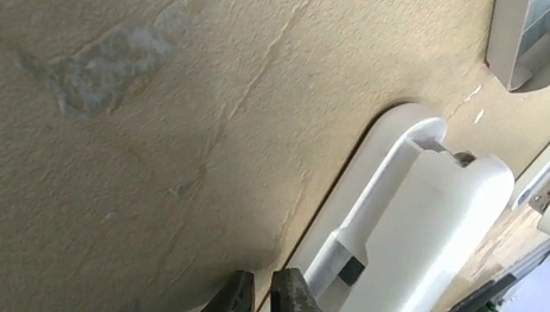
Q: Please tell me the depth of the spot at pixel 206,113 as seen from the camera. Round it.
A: 10 centimeters
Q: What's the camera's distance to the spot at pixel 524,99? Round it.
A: 22 centimeters
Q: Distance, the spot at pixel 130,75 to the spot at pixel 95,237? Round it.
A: 3 centimeters
